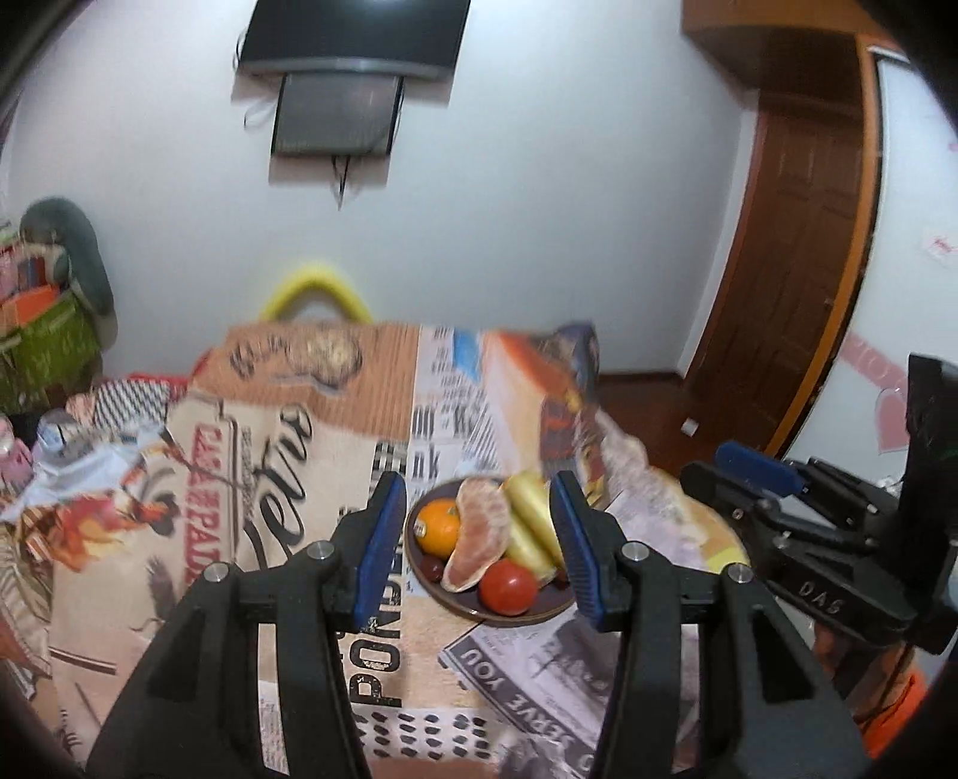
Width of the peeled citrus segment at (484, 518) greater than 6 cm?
no

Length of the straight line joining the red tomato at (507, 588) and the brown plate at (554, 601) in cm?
6.5 cm

